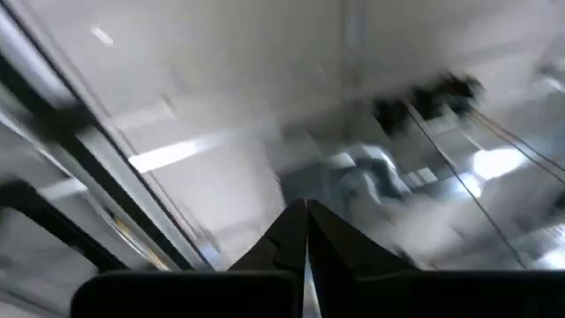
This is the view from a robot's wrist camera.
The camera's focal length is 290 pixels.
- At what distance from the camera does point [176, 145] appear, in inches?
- 73in.
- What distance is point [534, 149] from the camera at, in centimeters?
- 249cm.
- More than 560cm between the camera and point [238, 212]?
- No.
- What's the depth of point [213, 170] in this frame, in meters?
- 2.02m.
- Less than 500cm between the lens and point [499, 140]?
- Yes.
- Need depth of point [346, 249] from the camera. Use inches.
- 3in.
